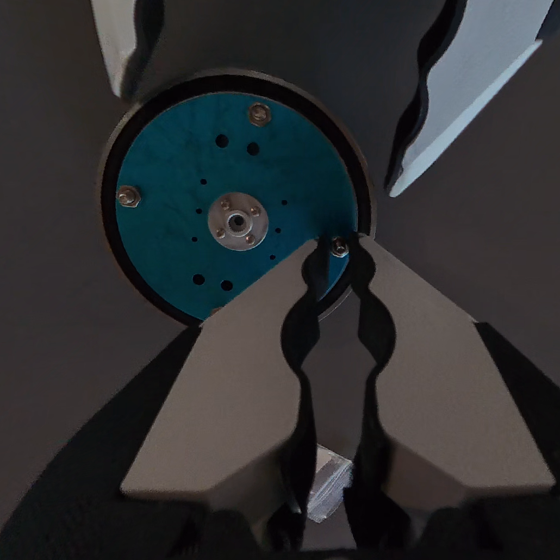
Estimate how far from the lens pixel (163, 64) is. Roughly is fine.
approx. 0.16 m
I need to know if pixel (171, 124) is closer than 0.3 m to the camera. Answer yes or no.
yes
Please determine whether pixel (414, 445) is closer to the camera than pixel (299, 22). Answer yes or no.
yes
